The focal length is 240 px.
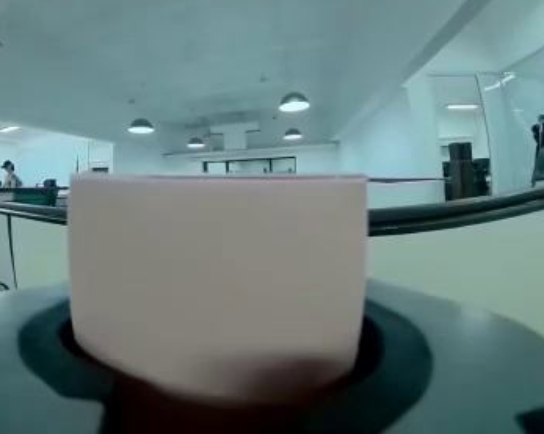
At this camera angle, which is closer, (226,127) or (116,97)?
(116,97)

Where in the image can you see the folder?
(217, 276)

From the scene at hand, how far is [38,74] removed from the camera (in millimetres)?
2363

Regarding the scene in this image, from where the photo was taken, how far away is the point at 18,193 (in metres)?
2.71

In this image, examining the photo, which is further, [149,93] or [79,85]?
[149,93]

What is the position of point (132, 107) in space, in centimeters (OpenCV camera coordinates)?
(-348.4, -265.6, 481.2)

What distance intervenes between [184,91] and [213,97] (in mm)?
833

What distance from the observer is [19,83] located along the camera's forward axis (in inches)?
84.64

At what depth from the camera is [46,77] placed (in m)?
2.52

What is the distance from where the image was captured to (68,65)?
2.76m

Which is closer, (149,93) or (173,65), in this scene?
(173,65)

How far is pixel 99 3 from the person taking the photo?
1.72 metres

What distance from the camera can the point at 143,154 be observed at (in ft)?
19.59

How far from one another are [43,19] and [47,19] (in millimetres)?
83

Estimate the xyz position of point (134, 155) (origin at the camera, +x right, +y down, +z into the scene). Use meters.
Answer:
(-3.806, -1.572, 5.681)

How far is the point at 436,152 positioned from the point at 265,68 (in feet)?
11.29

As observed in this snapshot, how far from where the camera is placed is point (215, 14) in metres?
2.48

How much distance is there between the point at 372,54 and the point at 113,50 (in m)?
4.23
